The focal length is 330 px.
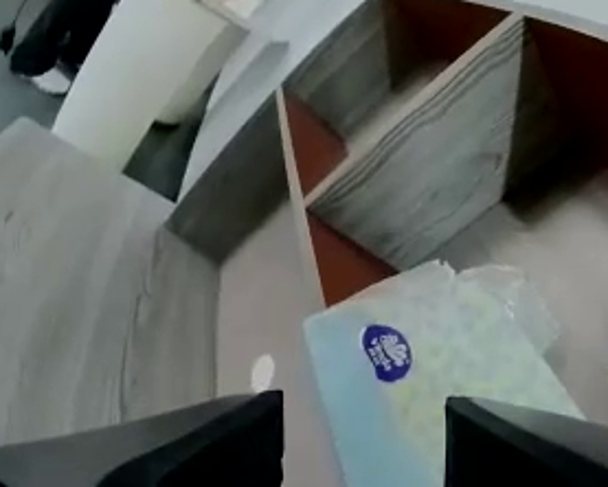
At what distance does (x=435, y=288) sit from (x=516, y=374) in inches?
1.90

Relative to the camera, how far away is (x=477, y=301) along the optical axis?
0.410ft

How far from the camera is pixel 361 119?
49.6cm

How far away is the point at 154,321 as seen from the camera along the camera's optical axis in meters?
0.480

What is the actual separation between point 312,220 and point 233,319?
34.1 cm

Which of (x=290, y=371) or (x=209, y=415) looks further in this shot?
(x=290, y=371)

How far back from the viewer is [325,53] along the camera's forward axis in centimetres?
44.2

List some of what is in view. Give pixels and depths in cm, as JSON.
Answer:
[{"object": "pack", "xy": [411, 393], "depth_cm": 11.1}]

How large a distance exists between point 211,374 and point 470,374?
0.460 metres

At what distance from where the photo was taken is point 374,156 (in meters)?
0.218

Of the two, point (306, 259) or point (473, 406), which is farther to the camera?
point (306, 259)

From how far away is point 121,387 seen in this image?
384mm

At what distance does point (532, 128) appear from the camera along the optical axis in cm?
21.1

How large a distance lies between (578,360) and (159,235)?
2.033 feet

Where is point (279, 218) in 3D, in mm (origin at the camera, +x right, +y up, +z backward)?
(-41, 42, -559)

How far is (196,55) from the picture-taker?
86.2cm

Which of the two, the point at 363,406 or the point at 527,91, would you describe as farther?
the point at 527,91

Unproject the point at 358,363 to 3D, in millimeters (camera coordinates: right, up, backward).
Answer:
(20, -46, -122)
